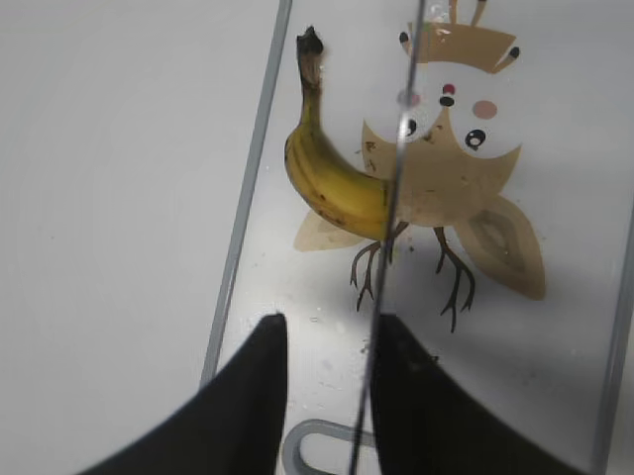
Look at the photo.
For this image, determine the depth of the point at (x=361, y=85). -> 28.7 centimetres.
Which is nearer to us in this shot, the point at (x=256, y=367) or the blade at (x=395, y=179)? -> The point at (x=256, y=367).
whether the banana at (x=332, y=189) is farther from the viewer than the point at (x=38, y=311)
(Y/N) -> N.
Give me the depth of the point at (x=541, y=74). -> 27.6 centimetres.
Tell me which of the point at (x=72, y=308) and the point at (x=587, y=380) is more distant from the lens. -> The point at (x=72, y=308).
How far is it from the blade at (x=395, y=179) over to the banana at (x=332, y=189)? -> 4.5 centimetres.
